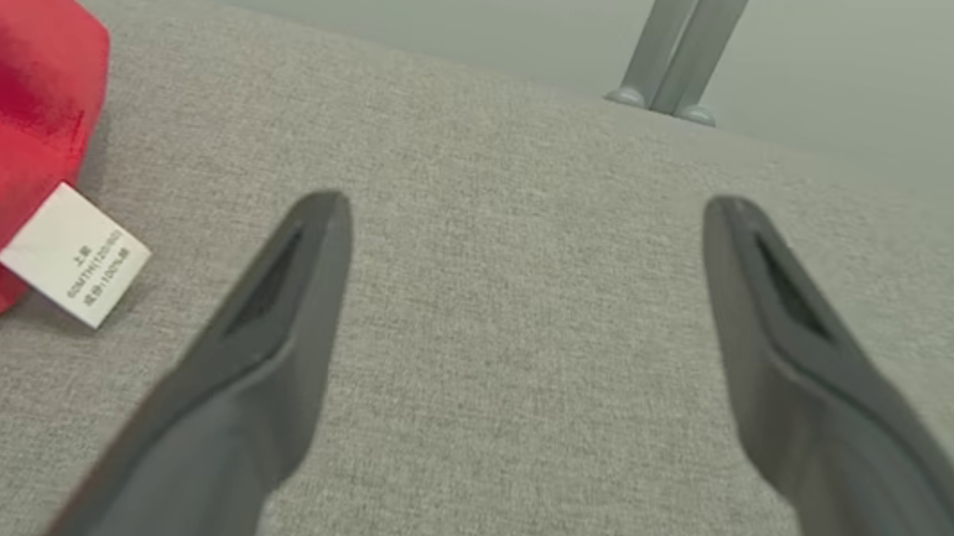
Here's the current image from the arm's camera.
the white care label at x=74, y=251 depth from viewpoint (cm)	23.3
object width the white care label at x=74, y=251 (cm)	3.1
